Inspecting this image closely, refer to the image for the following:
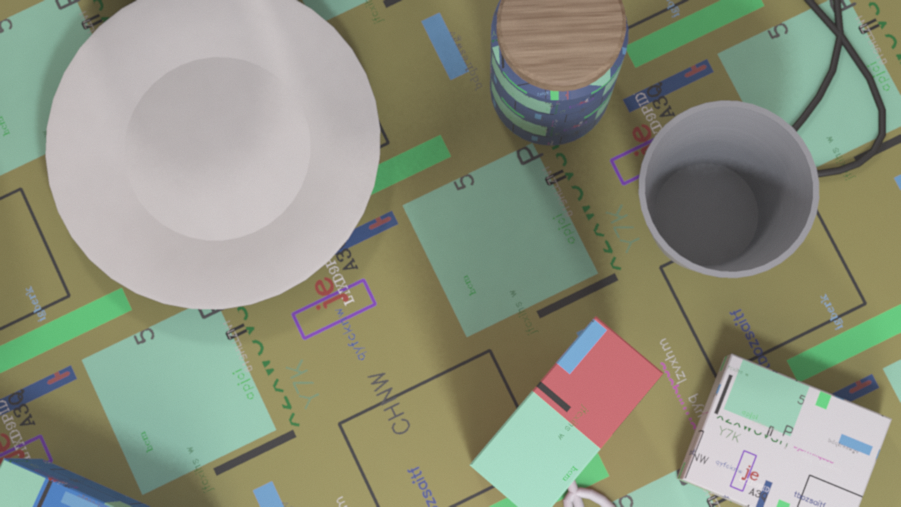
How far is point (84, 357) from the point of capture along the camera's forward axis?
0.85 metres

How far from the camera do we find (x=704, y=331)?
0.85 meters

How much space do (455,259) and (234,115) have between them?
0.483 ft

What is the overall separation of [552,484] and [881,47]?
357 mm

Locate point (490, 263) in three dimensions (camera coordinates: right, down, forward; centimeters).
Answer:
(2.2, 0.6, 85.6)

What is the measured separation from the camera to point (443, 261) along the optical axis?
857mm

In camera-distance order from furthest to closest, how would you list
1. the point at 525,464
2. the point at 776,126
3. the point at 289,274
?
the point at 289,274 → the point at 776,126 → the point at 525,464

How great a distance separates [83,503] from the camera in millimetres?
773

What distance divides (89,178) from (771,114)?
0.37 m

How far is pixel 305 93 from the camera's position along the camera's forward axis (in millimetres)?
864

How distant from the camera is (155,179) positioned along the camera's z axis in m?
0.86

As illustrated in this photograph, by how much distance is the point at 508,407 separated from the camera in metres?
0.84

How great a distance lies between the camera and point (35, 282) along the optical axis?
0.86 meters

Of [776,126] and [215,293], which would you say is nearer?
[776,126]

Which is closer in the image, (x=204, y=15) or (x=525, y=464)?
(x=525, y=464)

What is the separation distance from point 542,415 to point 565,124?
0.650 feet

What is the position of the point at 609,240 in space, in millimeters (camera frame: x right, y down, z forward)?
(87, -7, 856)

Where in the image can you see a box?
(566, 417)
